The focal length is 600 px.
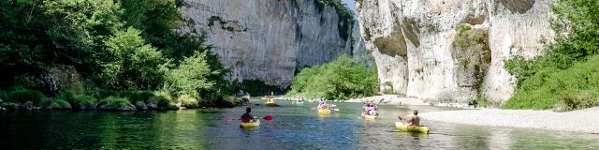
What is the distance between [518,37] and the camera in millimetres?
50875

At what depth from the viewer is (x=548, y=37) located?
47.5 metres

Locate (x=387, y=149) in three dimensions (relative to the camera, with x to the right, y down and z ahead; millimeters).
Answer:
(2673, 2249, 17984)

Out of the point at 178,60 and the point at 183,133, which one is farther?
the point at 178,60

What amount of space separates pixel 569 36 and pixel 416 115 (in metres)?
22.2

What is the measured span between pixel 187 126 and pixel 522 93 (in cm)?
2490

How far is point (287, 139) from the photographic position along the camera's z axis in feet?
68.5

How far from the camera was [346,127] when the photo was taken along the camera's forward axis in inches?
1054

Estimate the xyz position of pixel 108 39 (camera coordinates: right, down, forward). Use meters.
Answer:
(-13.96, -2.56, 43.41)

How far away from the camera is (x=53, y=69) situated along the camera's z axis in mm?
36875

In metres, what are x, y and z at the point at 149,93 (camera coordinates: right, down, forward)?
(-10.09, 1.23, 39.97)

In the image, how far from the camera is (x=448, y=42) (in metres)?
65.2

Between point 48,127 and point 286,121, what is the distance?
1238cm

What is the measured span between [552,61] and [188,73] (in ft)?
88.7

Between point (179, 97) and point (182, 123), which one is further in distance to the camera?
point (179, 97)

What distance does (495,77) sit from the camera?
55.4m

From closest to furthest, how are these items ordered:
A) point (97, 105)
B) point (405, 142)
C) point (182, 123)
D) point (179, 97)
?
point (405, 142) → point (182, 123) → point (97, 105) → point (179, 97)

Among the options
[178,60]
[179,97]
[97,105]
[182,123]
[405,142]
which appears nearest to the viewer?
[405,142]

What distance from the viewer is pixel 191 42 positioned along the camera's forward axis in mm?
59562

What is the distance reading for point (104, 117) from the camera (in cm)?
2825

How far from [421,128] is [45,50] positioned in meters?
24.1

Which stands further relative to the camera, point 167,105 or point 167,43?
point 167,43

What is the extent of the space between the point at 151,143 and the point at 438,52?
54.7 meters
